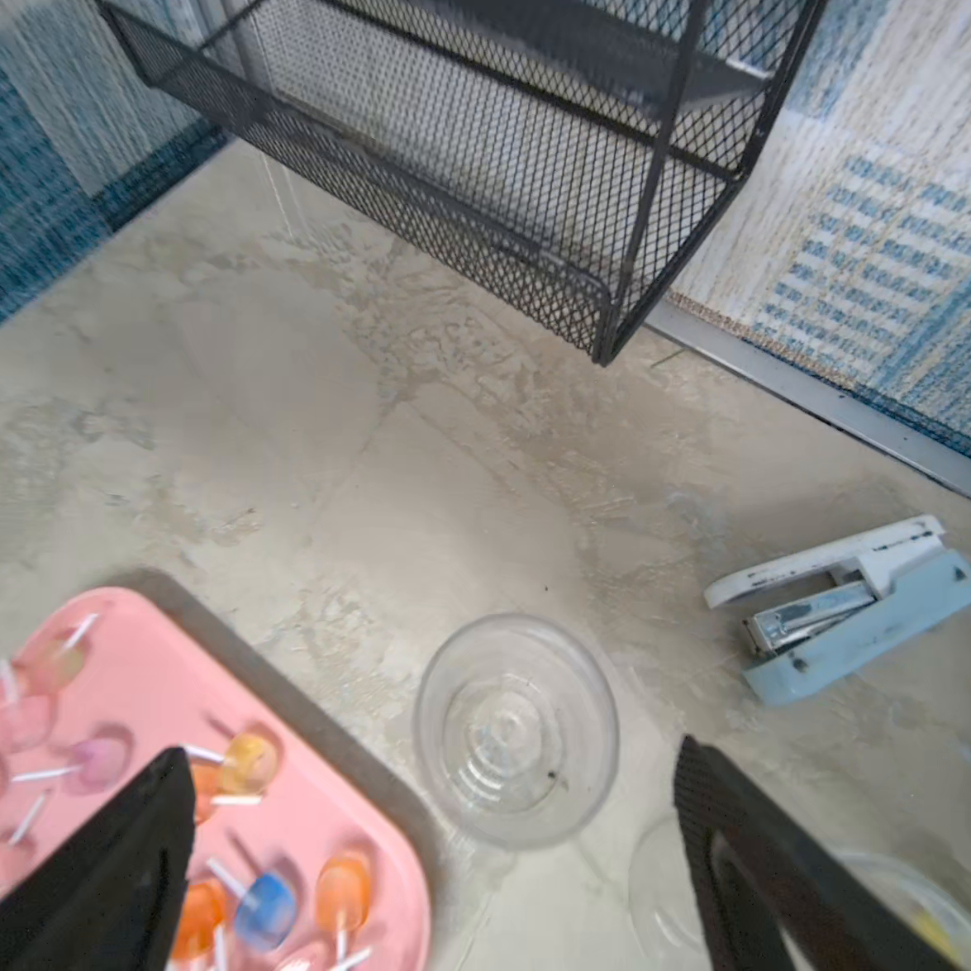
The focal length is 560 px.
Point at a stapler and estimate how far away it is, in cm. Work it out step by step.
Pixel: (902, 583)
Endpoints: (751, 644), (944, 548)
Span in pixels = √((944 - 751)² + (644 - 548)²) = 216 px
Real span ≈ 9.4 cm
Depth = focal length × real span / span in pixels = 560 × 9.4 / 216 = 24.4 cm
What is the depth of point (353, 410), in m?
0.325
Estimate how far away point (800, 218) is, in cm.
28.1
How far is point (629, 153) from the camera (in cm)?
28.6
